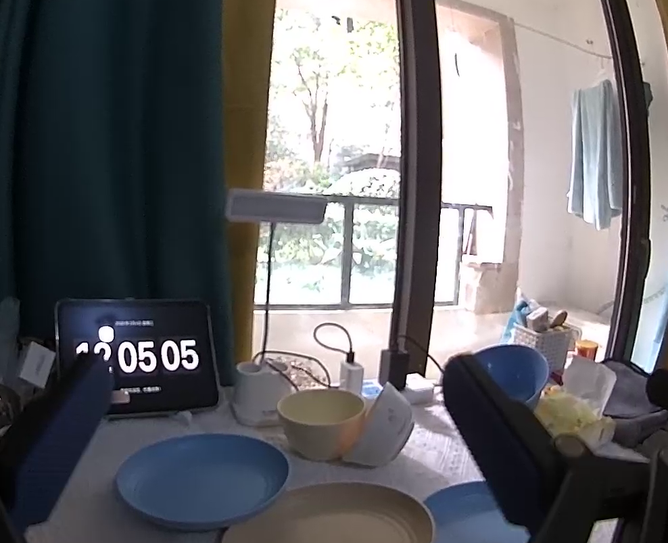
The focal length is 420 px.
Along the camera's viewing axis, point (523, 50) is 87 inches out.
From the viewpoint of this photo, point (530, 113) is 92 inches away.
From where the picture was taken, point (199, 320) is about 25 inches away.
